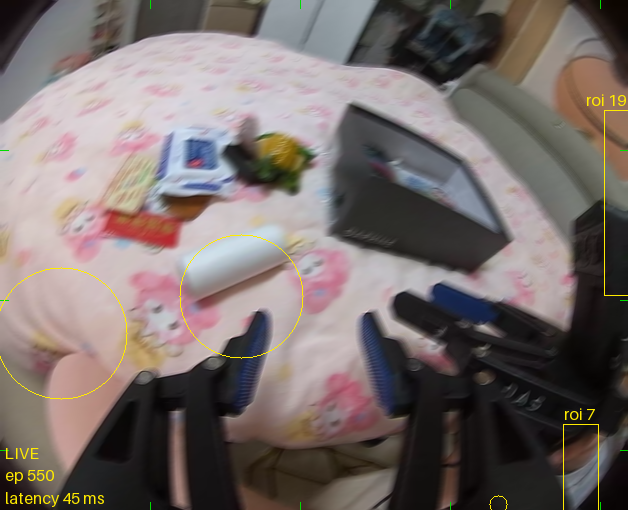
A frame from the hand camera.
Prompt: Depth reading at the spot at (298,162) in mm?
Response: Roughly 326 millimeters

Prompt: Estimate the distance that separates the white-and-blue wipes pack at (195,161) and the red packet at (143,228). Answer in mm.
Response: Roughly 116 millimeters

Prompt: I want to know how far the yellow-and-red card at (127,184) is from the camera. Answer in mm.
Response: Roughly 219 millimeters

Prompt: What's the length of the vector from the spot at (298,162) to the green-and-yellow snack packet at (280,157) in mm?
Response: Roughly 38 millimeters

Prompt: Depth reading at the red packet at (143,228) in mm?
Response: Roughly 210 millimeters

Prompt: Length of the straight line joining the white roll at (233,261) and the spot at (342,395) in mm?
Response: Roughly 166 millimeters

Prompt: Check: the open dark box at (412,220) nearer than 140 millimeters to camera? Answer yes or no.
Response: No

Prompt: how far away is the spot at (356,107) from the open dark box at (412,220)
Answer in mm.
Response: Roughly 247 millimeters

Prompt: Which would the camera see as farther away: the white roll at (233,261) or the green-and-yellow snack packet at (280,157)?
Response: The green-and-yellow snack packet

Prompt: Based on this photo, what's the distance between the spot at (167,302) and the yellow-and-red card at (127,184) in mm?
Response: Roughly 162 millimeters

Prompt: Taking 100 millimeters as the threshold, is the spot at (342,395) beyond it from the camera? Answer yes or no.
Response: Yes

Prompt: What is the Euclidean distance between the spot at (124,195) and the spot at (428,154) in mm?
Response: Roughly 537 millimeters

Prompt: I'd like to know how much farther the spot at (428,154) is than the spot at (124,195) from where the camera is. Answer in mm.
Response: Roughly 228 millimeters

